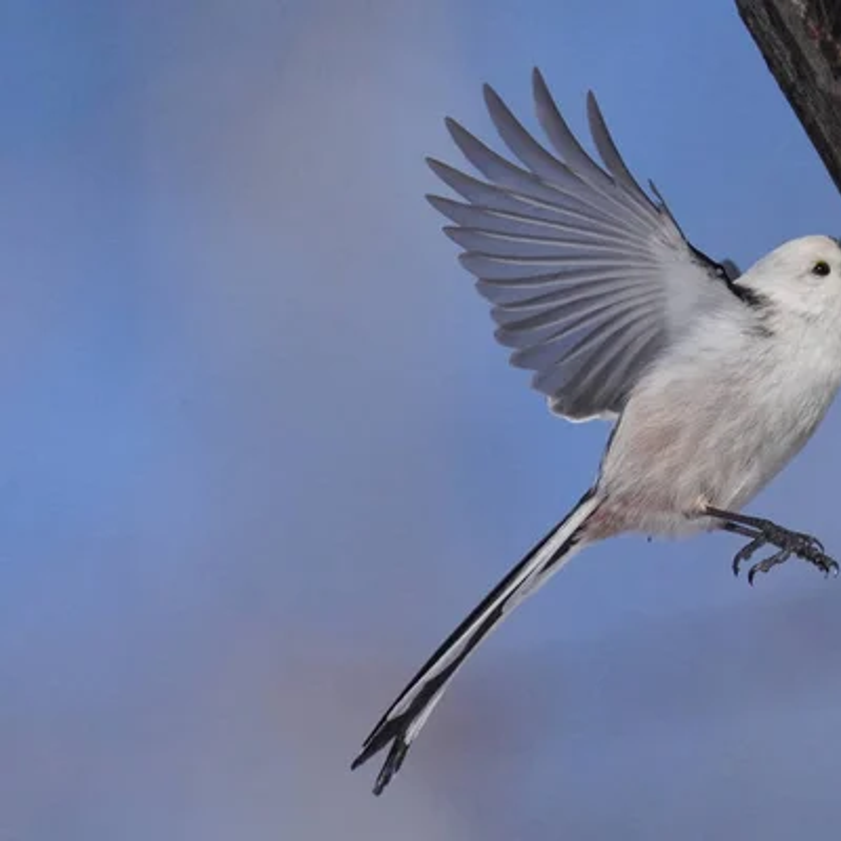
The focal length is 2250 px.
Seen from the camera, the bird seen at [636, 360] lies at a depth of 47.0 centimeters.
